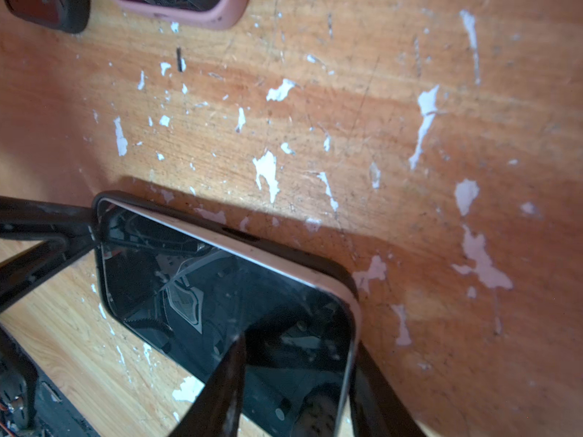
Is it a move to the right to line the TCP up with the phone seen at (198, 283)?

No.

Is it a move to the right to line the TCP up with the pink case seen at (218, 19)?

No.

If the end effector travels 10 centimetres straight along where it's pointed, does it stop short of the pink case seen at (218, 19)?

No.

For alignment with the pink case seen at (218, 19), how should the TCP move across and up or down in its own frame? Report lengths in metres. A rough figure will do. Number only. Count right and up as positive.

-0.03, 0.11

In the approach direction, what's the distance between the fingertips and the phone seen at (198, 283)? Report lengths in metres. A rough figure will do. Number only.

0.02

